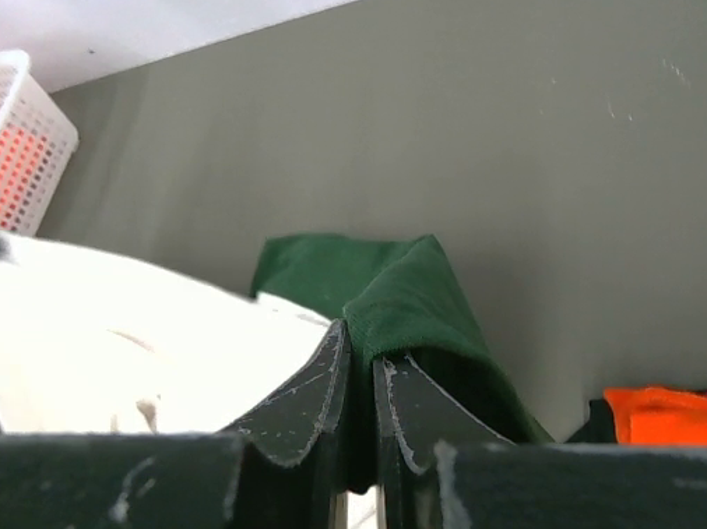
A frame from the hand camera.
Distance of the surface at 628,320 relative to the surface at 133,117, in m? about 0.559m
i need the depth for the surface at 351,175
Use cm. about 46.3cm
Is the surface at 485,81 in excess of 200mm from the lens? yes
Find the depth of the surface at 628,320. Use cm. about 32.7cm
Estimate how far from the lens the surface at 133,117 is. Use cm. about 63.5cm
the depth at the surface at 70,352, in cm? about 42.8cm
